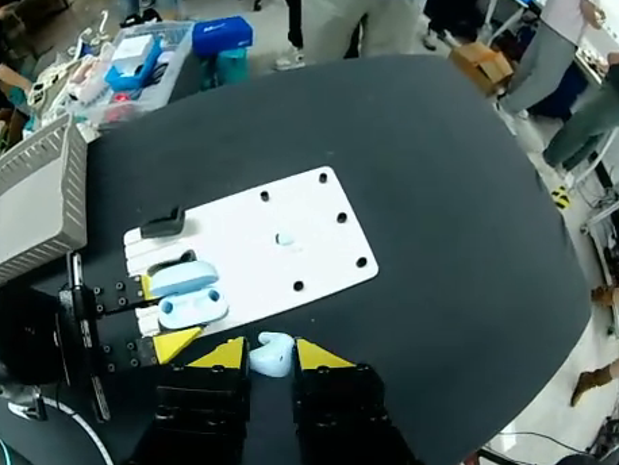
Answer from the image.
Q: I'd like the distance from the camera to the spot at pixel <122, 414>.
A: About 249 millimeters.
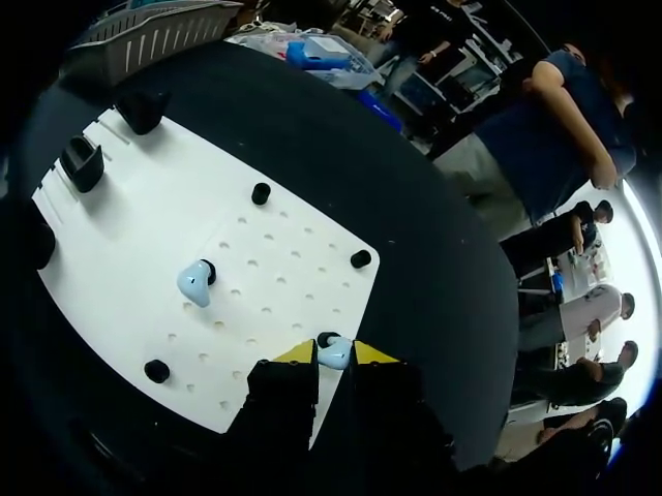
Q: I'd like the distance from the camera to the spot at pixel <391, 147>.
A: About 257 millimeters.
